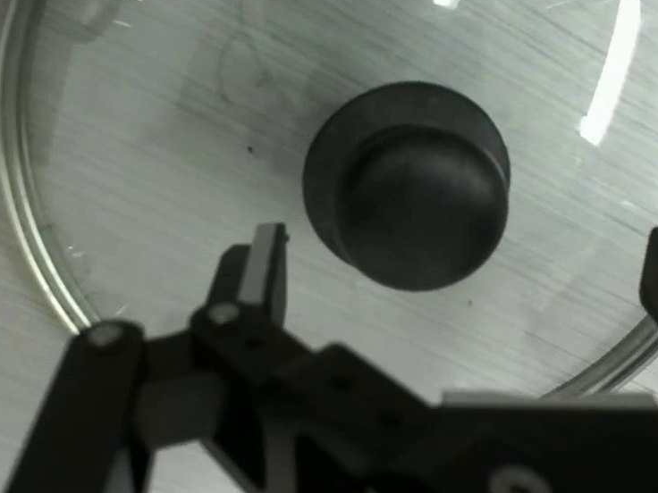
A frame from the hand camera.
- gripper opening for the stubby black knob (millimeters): 58
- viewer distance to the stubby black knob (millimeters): 166
